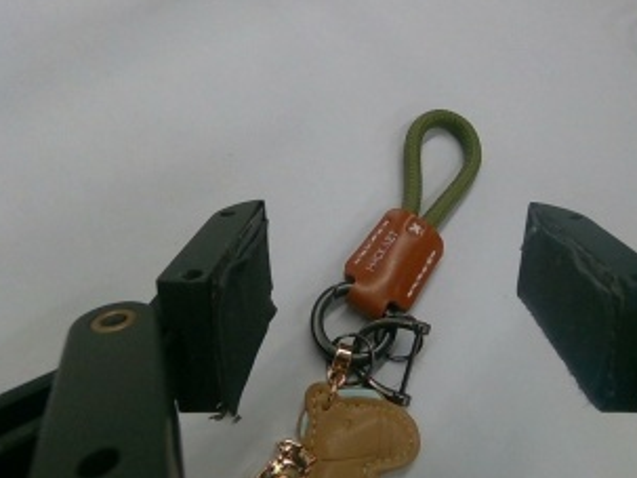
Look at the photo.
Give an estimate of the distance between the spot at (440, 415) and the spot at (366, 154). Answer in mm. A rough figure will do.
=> 105 millimeters
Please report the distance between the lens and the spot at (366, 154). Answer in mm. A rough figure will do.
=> 190 millimeters
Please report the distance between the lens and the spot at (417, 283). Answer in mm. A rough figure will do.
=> 153 millimeters
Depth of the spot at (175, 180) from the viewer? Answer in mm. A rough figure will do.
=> 174 millimeters
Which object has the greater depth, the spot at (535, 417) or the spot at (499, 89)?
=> the spot at (499, 89)
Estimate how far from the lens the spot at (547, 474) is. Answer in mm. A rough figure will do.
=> 135 millimeters
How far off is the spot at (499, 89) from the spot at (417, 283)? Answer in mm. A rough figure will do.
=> 126 millimeters
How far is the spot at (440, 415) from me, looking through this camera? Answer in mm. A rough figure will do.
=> 141 millimeters
